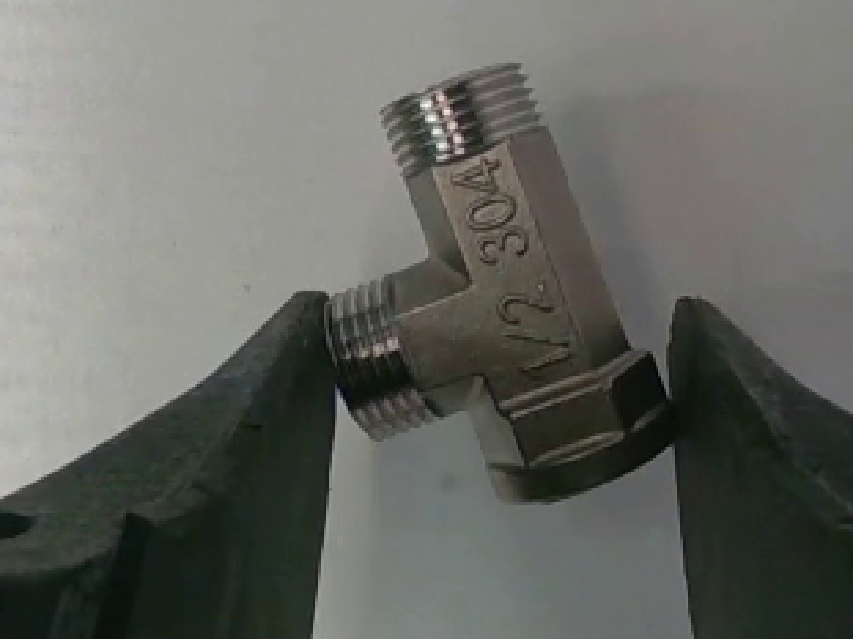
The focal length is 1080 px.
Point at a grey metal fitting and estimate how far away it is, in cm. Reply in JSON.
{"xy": [497, 333], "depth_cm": 13.1}
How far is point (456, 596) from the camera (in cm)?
17.1
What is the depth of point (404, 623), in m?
0.170
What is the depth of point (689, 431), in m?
0.128
